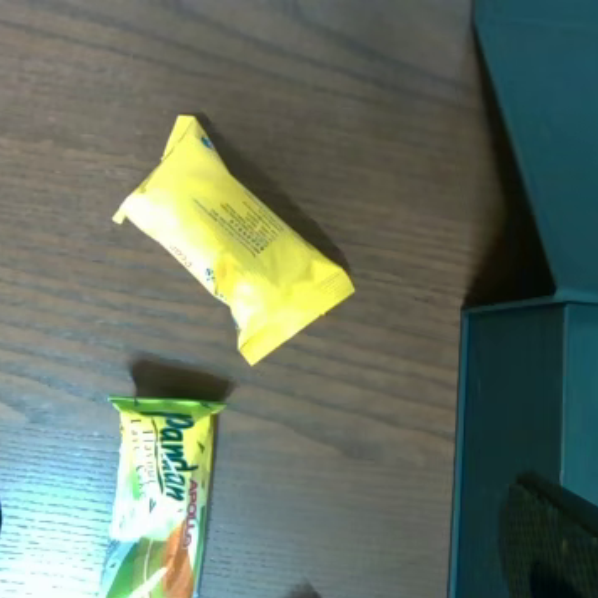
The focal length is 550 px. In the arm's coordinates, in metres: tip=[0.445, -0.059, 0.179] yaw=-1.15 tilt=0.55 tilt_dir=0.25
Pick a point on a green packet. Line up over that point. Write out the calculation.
Green packet: pixel (167, 425)
Going straight down, the gripper lands at: (206, 402)
Error right in the picture: about -0.018 m
Error up in the picture: about -0.009 m
Picture right, in the arm's axes = (cos(yaw), sin(yaw)) = (cos(-1.15), sin(-1.15)) = (0.408, -0.913)
Picture up, in the arm's axes = (-sin(yaw), cos(yaw)) = (0.913, 0.408)
Move = error right * picture right + error up * picture up = -0.018 * (0.408, -0.913) + (-0.009) * (0.913, 0.408) = (-0.016, 0.013) m
Goal = tip + move = (0.445, -0.059) + (-0.016, 0.013) = (0.429, -0.046) m
Distance to move = sqrt((-0.016)^2 + 0.013^2) = 0.021 m
Lined up to begin with (within 0.02 m)? 0.021 >= 0.02, so no
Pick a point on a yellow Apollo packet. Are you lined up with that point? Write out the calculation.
Yellow Apollo packet: pixel (279, 284)
Going straight down, the gripper lands at: (206, 402)
Error right in the picture: about 0.033 m
Error up in the picture: about 0.056 m
Picture right, in the arm's axes = (cos(yaw), sin(yaw)) = (cos(-1.15), sin(-1.15)) = (0.408, -0.913)
Picture up, in the arm's axes = (-sin(yaw), cos(yaw)) = (0.913, 0.408)
Move = error right * picture right + error up * picture up = 0.033 * (0.408, -0.913) + 0.056 * (0.913, 0.408) = (0.065, -0.007) m
Goal = tip + move = (0.445, -0.059) + (0.065, -0.007) = (0.510, -0.066) m
Distance to move = sqrt(0.065^2 + (-0.007)^2) = 0.065 m
Lined up (within 0.02 m)? 0.065 >= 0.02, so no
